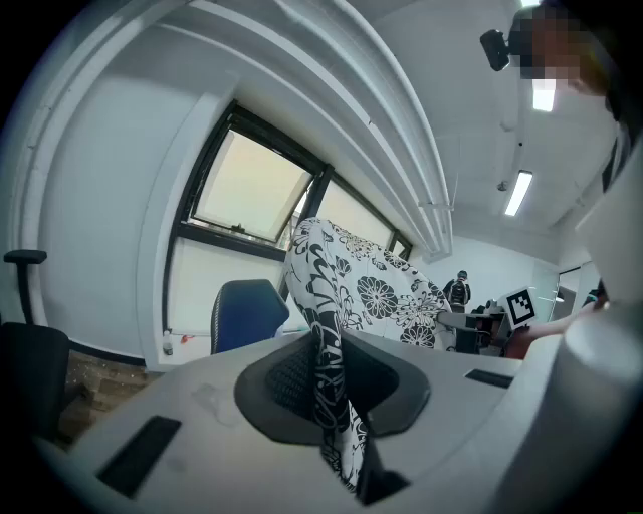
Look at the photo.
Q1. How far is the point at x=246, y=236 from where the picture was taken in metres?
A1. around 1.28 m

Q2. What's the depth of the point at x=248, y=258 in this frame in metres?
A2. around 1.10 m

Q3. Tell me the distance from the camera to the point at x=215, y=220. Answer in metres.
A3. around 1.06 m

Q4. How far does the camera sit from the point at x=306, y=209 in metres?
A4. around 1.24 m

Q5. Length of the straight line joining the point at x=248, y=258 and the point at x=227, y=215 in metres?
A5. around 0.41 m

